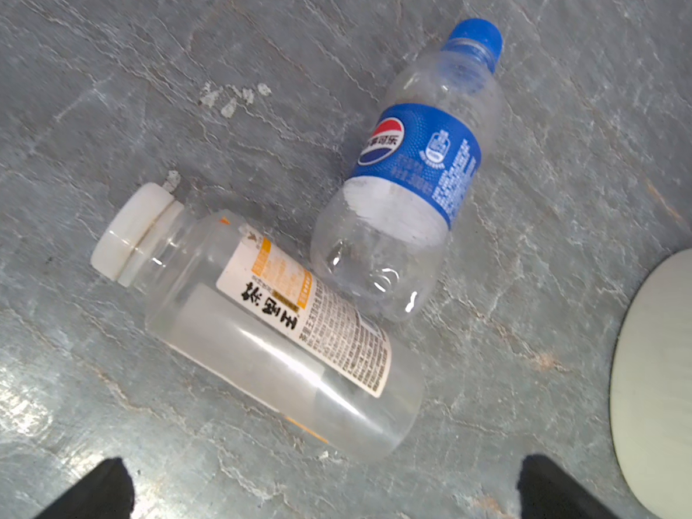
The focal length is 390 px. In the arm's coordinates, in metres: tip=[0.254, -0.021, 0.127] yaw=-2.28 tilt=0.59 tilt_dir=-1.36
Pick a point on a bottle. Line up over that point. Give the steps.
Bottle: at (240, 309)
Going straight down, the gripper lands at: (244, 390)
Error right in the image ≈ -0.003 m
Error up in the image ≈ 0.033 m
Image right, in the arm's axes = (cos(yaw), sin(yaw)) = (cos(-2.28), sin(-2.28)) = (-0.651, -0.759)
Image up, in the arm's axes = (-sin(yaw), cos(yaw)) = (0.759, -0.651)
Move = error right × image right + error up × image up = -0.003 × (-0.651, -0.759) + 0.033 × (0.759, -0.651) = (0.027, -0.019) m
New position = tip + move = (0.254, -0.021) + (0.027, -0.019) = (0.281, -0.040) m
Length of the move = √(0.027² + (-0.019)²) = 0.033 m
Lined up before the move (within 0.02 m)? 0.033 ≥ 0.02, so no
